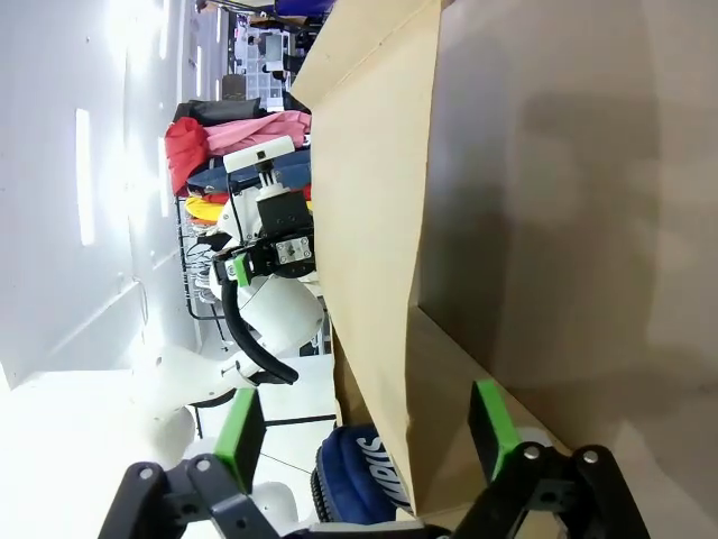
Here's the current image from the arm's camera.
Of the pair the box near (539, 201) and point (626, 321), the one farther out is the box near (539, 201).
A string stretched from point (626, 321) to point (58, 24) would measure 138.1 inches.
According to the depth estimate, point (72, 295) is 99.2 inches from the camera.
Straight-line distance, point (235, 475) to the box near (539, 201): 6.8 inches.
